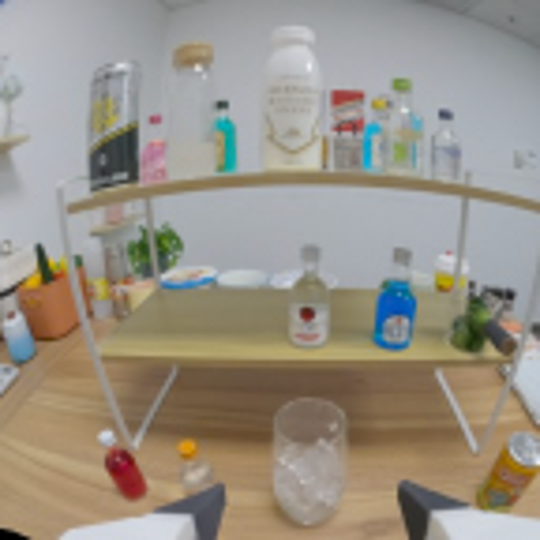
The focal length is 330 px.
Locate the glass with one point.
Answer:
[309, 459]

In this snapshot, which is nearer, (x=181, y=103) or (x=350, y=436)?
(x=181, y=103)

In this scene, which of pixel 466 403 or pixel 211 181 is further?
pixel 466 403

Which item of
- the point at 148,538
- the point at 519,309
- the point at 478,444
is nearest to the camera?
the point at 148,538

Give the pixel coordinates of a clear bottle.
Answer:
(309,301)

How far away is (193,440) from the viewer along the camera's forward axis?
396 mm

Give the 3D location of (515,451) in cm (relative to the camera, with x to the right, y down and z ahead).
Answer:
(24.1, 16.8, 21.5)

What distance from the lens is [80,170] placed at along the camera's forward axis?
1.282 metres

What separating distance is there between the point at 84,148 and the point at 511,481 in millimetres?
1756

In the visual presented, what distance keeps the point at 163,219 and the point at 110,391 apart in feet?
6.457

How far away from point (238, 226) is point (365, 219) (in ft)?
2.682

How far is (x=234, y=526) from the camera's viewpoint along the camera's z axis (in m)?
0.264

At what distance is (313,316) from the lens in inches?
11.94

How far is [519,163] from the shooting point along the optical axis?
5.642ft

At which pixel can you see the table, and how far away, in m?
[54, 444], 0.371 m

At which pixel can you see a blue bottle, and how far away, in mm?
[395,301], 292 mm

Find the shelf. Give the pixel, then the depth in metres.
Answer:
(223, 328), 0.374 metres

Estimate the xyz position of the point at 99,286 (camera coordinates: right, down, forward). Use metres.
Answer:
(-0.453, 0.025, 0.787)

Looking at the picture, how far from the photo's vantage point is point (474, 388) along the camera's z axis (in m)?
0.456

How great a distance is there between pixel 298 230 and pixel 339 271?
0.386 metres

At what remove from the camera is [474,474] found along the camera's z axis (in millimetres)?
287

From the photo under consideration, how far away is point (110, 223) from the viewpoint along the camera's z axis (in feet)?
4.744
